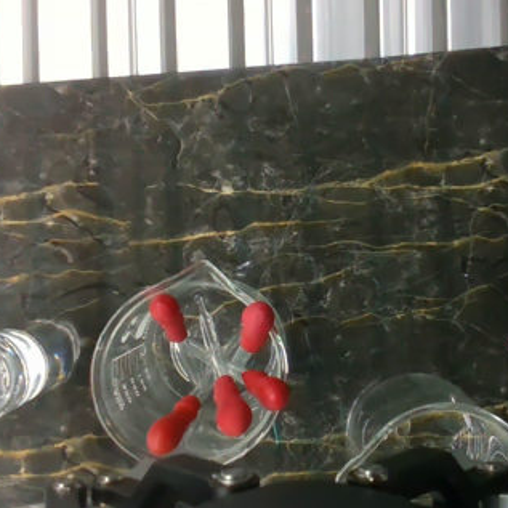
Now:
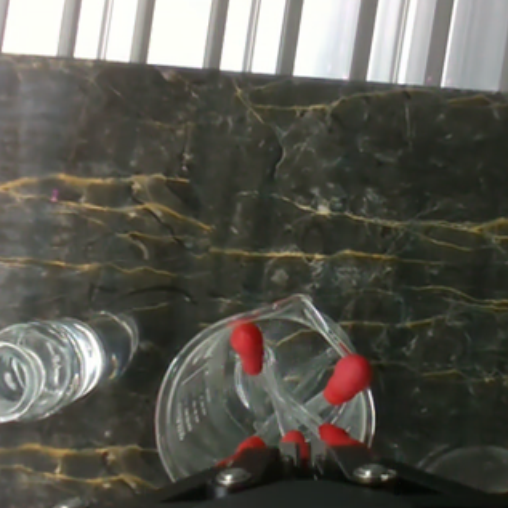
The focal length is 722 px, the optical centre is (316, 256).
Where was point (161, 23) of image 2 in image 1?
[46, 42]
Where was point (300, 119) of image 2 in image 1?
[191, 110]
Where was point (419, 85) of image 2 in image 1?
[293, 63]
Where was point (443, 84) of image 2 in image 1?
[314, 59]
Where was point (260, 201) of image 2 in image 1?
[168, 191]
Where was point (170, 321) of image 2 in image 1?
[103, 315]
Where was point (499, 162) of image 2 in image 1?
[376, 121]
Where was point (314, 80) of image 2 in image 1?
[198, 73]
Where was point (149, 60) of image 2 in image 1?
[42, 78]
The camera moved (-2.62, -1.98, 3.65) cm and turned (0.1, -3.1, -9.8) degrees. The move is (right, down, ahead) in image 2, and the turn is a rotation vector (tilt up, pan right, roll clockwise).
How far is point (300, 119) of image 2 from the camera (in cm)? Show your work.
Same point in image 1: (191, 110)
Lens distortion: small
Without the rotation = (191, 110) rotated by (-0.1, 3.1, 9.8) degrees = (257, 97)
Disparity in x = 257 − 300 = -43 px
Pixels from centre = 257 − 316 = -59 px
Depth = (focal length × move right − pixels from centre × move ahead) ÷ disparity = (722 × (-2.62) − (-59) × 3.65) ÷ (-43) = (-1891.64 − (-215.35)) ÷ (-43) = -1676.29 ÷ (-43) = 39.0 cm
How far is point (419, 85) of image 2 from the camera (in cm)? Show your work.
Same point in image 1: (293, 63)
Lens distortion: small
Without the rotation = (293, 63) rotated by (-0.1, 3.1, 9.8) degrees = (365, 66)
Disparity in x = 365 − 419 = -54 px
Pixels from centre = 365 − 316 = 49 px
Depth = (focal length × move right − pixels from centre × move ahead) ÷ disparity = (722 × (-2.62) − 49 × 3.65) ÷ (-54) = (-1891.64 − 178.85) ÷ (-54) = -2070.49 ÷ (-54) = 38.3 cm
